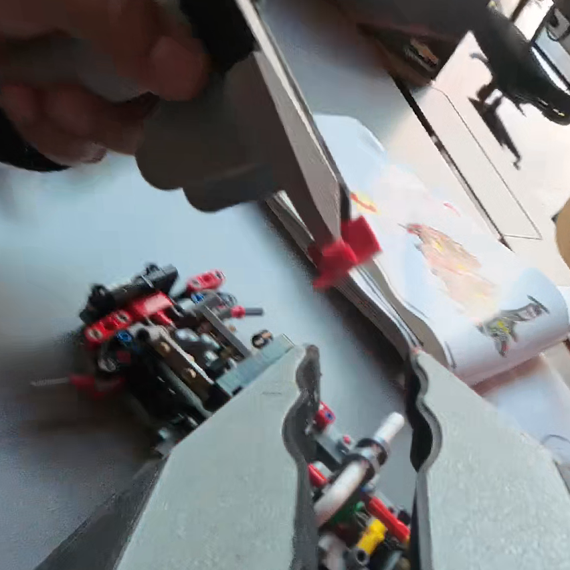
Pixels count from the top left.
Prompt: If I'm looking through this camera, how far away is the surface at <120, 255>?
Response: 31.9 centimetres or so.

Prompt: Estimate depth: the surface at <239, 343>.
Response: The surface at <239, 343> sits about 26.7 centimetres away.

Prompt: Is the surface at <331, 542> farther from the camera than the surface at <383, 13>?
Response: No

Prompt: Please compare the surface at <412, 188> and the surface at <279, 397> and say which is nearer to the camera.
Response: That's the surface at <279, 397>.

